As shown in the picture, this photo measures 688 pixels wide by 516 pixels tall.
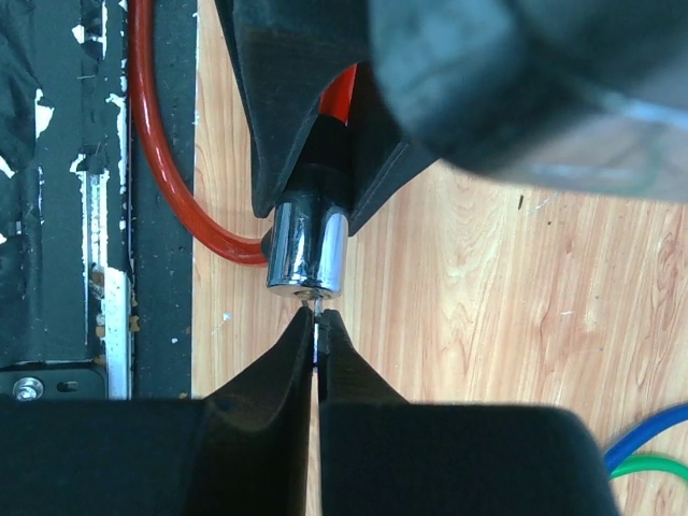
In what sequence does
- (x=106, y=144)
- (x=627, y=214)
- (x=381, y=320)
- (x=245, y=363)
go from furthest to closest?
(x=627, y=214)
(x=381, y=320)
(x=245, y=363)
(x=106, y=144)

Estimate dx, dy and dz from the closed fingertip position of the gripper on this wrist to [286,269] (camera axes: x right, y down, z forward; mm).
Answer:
(-10, -15, -10)

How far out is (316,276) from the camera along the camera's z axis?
13.9cm

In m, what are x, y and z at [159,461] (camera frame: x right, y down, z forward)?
(-0.012, 0.014, 0.031)

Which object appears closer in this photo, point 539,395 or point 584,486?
point 584,486

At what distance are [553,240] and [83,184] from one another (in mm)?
298

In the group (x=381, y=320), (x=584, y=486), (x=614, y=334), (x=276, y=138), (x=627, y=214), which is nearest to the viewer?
(x=584, y=486)

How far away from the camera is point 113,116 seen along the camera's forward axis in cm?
22.8

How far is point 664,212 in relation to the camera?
357 mm

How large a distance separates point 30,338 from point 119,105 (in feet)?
0.42

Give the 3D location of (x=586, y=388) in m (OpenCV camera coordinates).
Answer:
(0.195, 0.105, 0.372)

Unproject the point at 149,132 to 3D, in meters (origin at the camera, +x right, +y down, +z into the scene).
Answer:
(-0.099, -0.064, 0.234)

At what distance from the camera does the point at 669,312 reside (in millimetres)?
382

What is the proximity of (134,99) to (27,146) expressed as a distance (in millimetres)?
55

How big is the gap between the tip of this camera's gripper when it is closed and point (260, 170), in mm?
50

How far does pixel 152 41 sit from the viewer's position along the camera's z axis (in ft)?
0.75

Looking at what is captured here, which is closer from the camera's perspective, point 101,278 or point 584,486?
point 584,486

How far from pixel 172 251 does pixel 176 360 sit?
0.228 feet

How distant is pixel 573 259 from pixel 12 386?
36.1cm

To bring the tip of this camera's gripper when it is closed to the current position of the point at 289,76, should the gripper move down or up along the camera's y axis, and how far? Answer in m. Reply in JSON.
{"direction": "up", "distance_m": 0.051}

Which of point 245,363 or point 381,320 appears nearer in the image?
point 245,363

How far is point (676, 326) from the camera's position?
38.9 centimetres

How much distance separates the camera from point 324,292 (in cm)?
14.4

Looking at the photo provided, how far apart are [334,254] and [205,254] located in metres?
0.14

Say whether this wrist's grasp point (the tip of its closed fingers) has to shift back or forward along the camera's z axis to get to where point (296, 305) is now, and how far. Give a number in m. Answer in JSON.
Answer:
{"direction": "forward", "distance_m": 0.131}

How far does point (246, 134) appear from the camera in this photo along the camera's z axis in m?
0.25

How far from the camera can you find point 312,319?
126 mm
